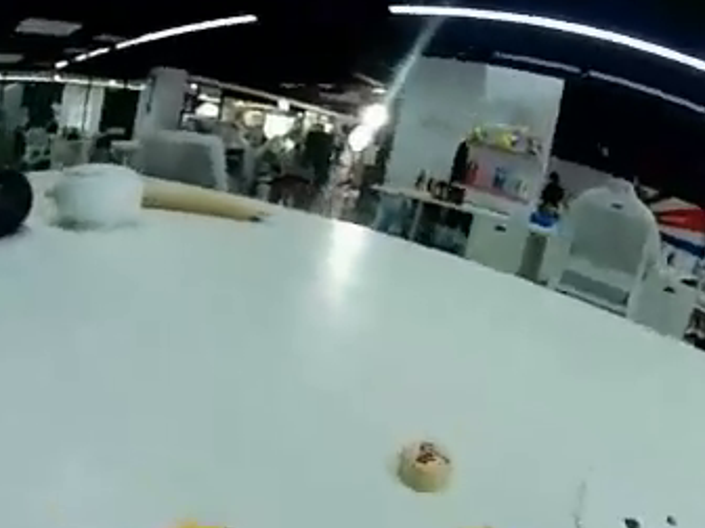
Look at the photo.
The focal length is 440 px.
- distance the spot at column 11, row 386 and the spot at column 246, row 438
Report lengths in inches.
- 5.6 in.
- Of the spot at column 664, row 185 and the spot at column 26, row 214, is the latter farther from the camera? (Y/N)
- N.
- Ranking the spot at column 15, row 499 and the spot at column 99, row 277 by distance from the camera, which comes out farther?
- The spot at column 99, row 277.
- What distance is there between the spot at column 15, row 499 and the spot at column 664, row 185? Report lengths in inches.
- 217.2 in.
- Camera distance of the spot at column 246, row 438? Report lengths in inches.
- 7.9 in.
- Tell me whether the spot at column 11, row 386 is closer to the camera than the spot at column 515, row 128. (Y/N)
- Y.
